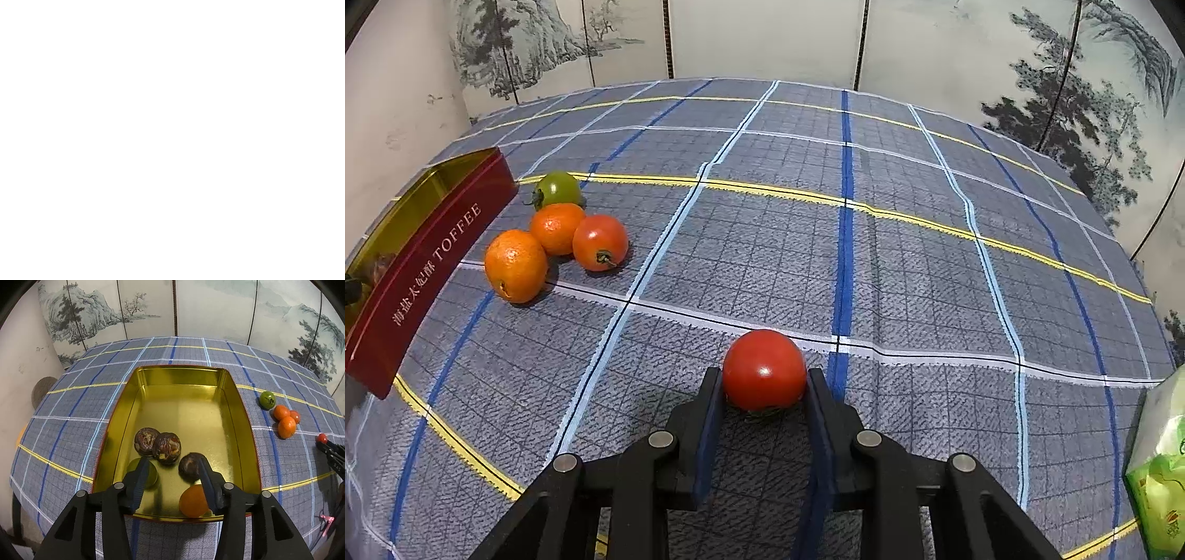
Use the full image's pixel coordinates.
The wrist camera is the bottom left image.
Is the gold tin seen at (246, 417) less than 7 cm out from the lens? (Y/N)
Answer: N
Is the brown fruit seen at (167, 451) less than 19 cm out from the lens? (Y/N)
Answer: Y
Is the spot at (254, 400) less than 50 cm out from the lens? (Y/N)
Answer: Y
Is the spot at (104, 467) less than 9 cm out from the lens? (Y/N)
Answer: N
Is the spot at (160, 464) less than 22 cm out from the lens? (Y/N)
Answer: Y
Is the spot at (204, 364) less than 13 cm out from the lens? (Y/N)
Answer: N
